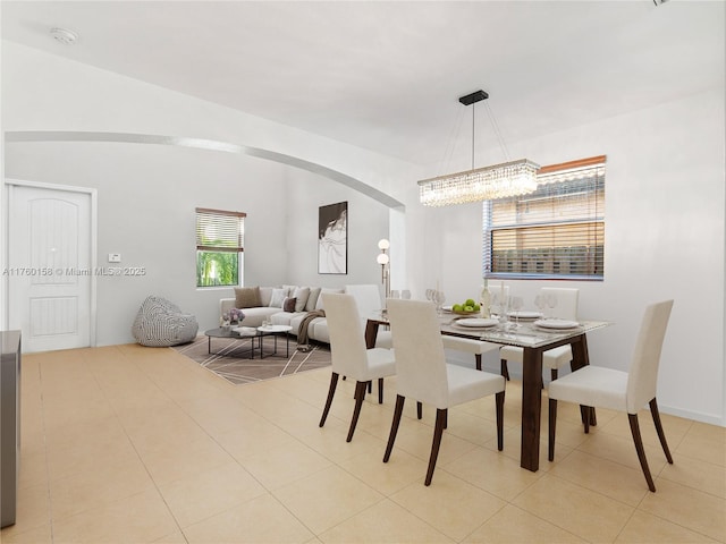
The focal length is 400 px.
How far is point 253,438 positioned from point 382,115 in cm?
275

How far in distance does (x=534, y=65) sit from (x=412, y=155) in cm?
212

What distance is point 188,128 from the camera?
126 inches

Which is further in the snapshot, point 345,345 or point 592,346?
point 592,346

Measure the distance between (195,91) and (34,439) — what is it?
2.68m

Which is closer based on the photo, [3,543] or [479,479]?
[3,543]

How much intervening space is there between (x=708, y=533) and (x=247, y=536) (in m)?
2.00

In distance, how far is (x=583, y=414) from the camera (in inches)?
112

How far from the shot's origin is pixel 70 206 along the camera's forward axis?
548 cm

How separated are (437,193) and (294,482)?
2.43m

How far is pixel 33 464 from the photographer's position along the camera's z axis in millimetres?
2340

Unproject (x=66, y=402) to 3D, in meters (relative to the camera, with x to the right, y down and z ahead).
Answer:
(-2.49, 1.10, 3.39)

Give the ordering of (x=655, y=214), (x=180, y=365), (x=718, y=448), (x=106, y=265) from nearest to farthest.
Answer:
(x=718, y=448) → (x=655, y=214) → (x=180, y=365) → (x=106, y=265)

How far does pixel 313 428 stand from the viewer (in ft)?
9.45

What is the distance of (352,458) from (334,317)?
898 mm

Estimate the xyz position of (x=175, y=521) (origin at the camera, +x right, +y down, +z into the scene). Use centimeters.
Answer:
(-85, 113, 182)

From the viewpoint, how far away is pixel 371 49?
2486 millimetres

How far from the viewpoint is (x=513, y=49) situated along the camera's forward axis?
8.13ft

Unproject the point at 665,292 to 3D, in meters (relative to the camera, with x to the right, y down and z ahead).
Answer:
(2.43, 0.17, 3.25)

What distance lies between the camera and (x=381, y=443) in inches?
105

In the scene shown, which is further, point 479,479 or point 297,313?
point 297,313

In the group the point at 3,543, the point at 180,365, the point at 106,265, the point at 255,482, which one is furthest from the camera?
the point at 106,265

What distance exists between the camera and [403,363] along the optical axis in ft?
7.91
